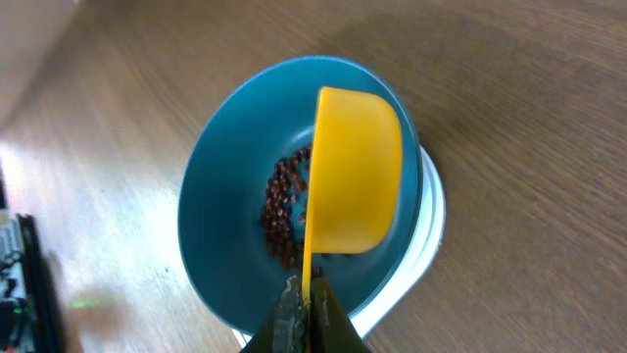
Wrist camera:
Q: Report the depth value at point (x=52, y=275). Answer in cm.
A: Approx. 47.6 cm.
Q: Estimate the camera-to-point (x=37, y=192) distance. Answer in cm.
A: Approx. 57.2 cm.
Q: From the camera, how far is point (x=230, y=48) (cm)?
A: Approx. 41.0 cm.
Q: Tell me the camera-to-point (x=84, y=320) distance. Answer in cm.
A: Approx. 40.9 cm.
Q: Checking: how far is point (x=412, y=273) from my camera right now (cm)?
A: Approx. 21.3 cm.
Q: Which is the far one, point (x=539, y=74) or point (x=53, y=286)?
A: Point (x=53, y=286).
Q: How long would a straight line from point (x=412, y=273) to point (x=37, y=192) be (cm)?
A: Approx. 66.9 cm.
